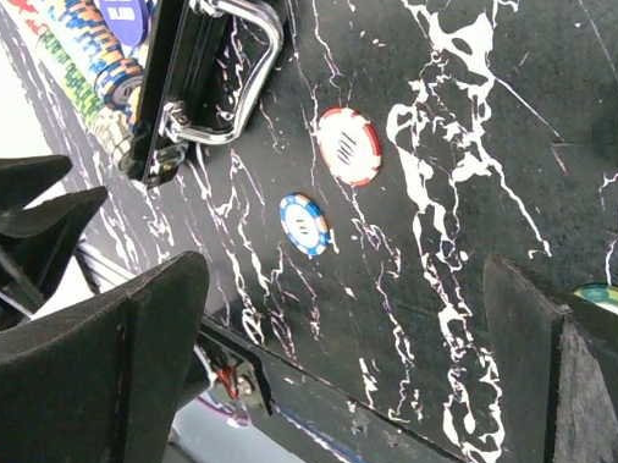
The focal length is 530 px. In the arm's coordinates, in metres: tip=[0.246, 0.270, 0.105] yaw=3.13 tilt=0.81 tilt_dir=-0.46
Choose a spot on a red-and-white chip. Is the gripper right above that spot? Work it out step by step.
Red-and-white chip: at (345, 134)
Where the gripper would land: (506, 158)
Error right in the image ~ -0.085 m
Error up in the image ~ -0.015 m, after correcting for the viewing angle (in raw pixels, the point is above the landing spot)
Image right, in the arm's axes = (cos(yaw), sin(yaw)) = (cos(3.13), sin(3.13)) = (-1.000, 0.012)
Image up, in the arm's axes = (-sin(yaw), cos(yaw)) = (-0.012, -1.000)
Move = error right * image right + error up * image up = -0.085 * (-1.000, 0.012) + (-0.015) * (-0.012, -1.000) = (0.085, 0.014) m
New position = tip + move = (0.246, 0.270) + (0.085, 0.014) = (0.331, 0.284) m
Distance to move = sqrt(0.085**2 + 0.014**2) = 0.086 m
Lined up (within 0.02 m)? 0.086 >= 0.02, so no
